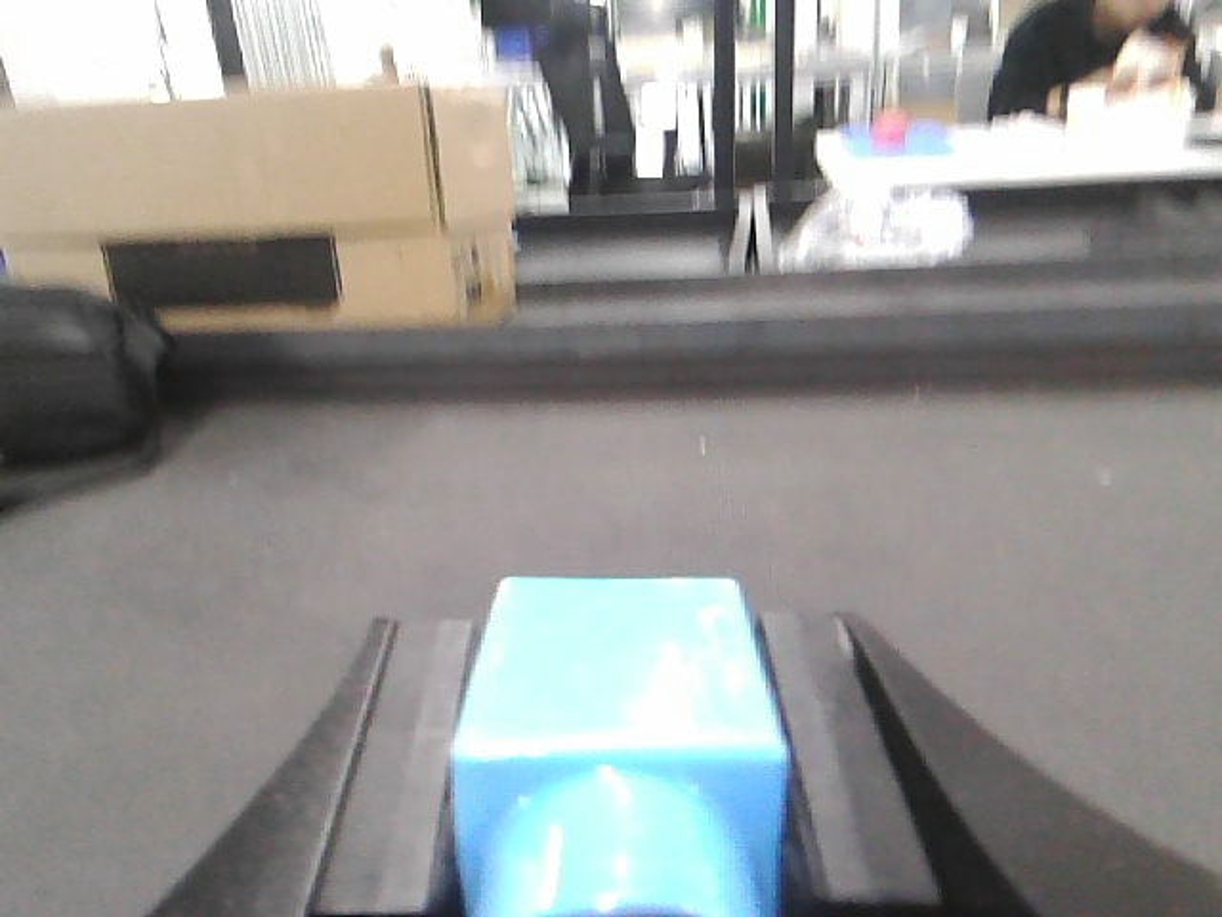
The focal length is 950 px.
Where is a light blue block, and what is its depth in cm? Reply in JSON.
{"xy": [621, 755], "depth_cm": 8.3}
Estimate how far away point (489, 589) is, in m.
0.63
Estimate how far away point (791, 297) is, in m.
1.10
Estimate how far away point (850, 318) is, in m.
0.84
